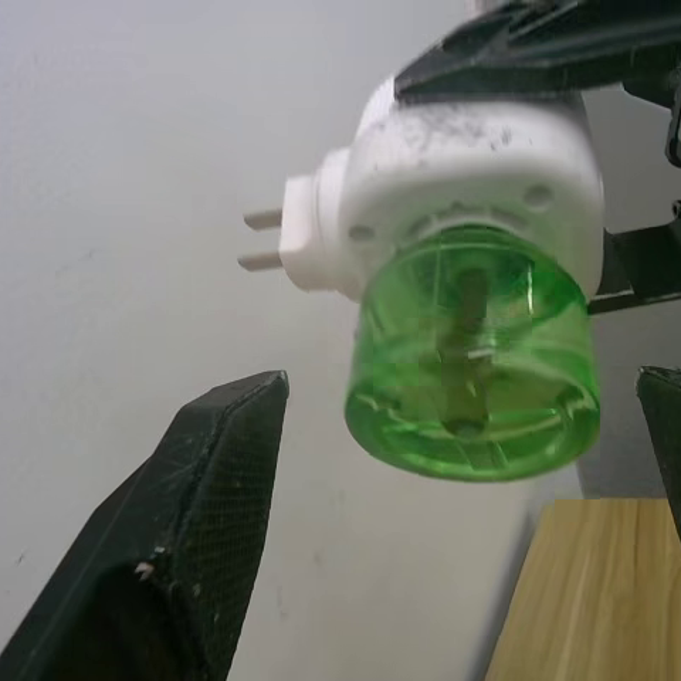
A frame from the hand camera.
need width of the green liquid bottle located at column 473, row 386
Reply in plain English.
My estimate is 39 millimeters.
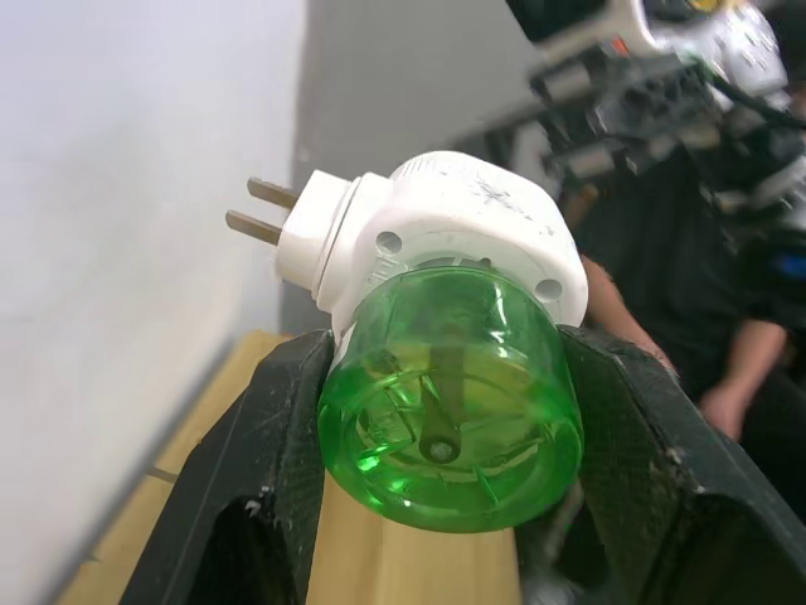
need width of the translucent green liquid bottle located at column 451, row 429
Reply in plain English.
My estimate is 40 millimeters.
